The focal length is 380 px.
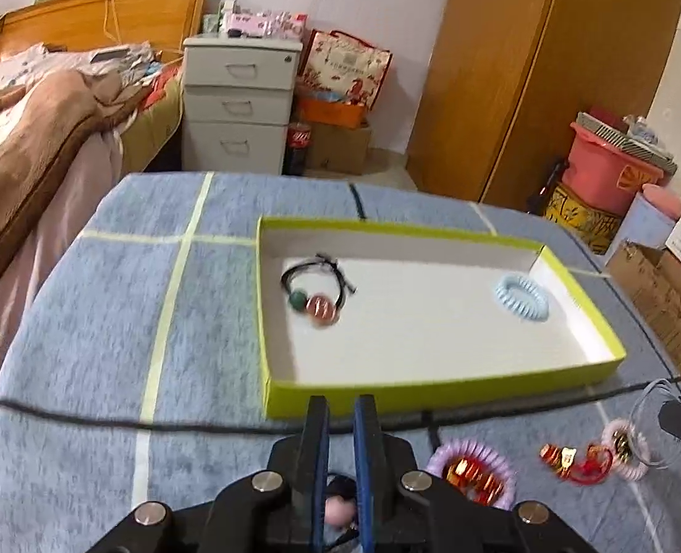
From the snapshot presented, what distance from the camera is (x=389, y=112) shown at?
1701 millimetres

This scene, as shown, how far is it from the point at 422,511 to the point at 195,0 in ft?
5.671

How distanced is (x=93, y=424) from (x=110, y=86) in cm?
118.7

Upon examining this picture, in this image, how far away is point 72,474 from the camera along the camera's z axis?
128 mm

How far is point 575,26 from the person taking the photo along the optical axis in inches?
29.61

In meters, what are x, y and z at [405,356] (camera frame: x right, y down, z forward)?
(0.042, 0.051, 0.235)

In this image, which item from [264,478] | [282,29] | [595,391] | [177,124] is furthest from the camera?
[282,29]

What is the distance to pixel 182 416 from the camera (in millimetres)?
172

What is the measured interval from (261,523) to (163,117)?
121.4cm

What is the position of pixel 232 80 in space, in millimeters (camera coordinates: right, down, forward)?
(-352, -654, 1105)

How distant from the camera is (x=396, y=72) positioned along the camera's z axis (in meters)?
1.576

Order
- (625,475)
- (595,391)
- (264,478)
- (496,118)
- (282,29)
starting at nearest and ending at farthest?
1. (264,478)
2. (625,475)
3. (595,391)
4. (496,118)
5. (282,29)

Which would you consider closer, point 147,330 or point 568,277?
point 147,330

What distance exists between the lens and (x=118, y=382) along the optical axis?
17.7 cm

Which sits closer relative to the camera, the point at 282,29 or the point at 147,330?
the point at 147,330

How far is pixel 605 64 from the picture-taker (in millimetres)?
819

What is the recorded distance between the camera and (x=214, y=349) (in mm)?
211

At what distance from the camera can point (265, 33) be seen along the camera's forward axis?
48.56 inches

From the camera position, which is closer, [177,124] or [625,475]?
[625,475]

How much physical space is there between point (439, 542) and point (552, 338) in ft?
0.917

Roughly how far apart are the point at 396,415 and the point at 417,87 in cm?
176.8

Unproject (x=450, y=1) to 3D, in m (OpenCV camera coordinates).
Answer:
(0.478, -1.222, 1.302)

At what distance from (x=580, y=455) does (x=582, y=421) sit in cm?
3.0
